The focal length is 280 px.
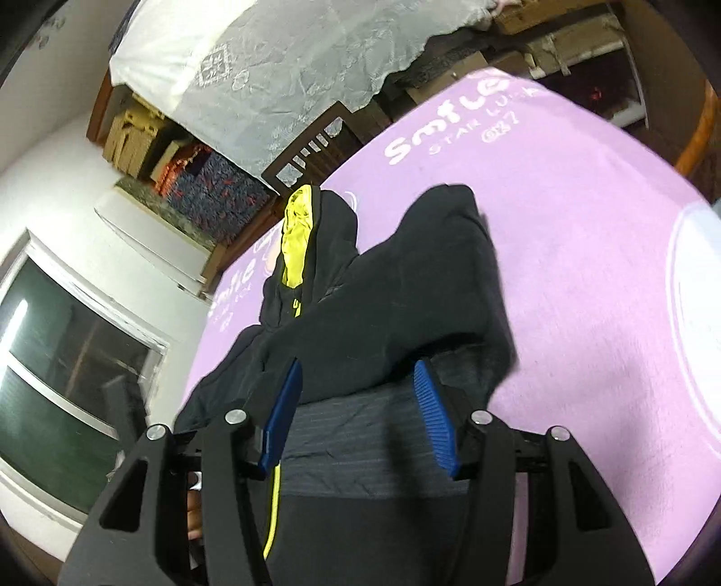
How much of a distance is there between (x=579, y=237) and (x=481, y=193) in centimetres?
11.4

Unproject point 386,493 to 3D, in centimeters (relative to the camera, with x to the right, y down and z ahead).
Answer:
(1.8, 12.5, 14.3)

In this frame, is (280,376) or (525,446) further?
(280,376)

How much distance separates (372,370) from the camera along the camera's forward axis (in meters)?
0.190

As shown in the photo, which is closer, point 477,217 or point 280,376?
point 280,376

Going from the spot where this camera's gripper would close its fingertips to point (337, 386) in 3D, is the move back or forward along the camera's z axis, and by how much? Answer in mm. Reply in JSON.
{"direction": "forward", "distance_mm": 82}

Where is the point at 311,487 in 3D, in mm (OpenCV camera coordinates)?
(-37, 153, 181)

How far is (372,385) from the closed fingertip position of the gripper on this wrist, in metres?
0.074

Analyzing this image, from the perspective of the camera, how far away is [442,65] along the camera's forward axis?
726 mm

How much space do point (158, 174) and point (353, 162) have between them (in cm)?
142.5

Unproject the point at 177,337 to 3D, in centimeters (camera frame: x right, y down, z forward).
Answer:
(-95.0, 22.3, 122.9)

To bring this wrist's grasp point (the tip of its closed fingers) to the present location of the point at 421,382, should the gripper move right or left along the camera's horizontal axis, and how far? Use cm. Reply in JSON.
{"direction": "right", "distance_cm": 2.6}

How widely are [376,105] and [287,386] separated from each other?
113.1 centimetres

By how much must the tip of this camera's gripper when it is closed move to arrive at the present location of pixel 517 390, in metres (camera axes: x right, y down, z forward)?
(0.091, 0.018, 0.005)

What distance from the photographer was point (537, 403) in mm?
121

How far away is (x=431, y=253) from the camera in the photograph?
173 millimetres

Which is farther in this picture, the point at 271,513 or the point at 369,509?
the point at 271,513

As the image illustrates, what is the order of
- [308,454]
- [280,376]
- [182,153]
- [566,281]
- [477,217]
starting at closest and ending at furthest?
[280,376] → [566,281] → [477,217] → [308,454] → [182,153]

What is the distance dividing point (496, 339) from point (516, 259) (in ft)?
0.251

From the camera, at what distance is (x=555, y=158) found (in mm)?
184

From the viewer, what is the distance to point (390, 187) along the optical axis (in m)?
0.362

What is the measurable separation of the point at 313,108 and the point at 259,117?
212 mm

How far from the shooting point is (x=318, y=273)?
1.083 feet

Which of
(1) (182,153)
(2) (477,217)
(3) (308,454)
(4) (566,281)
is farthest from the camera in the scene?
(1) (182,153)

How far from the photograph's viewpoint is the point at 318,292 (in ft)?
1.043

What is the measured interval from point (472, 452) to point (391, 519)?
0.115 meters

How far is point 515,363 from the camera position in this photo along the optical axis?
0.469ft
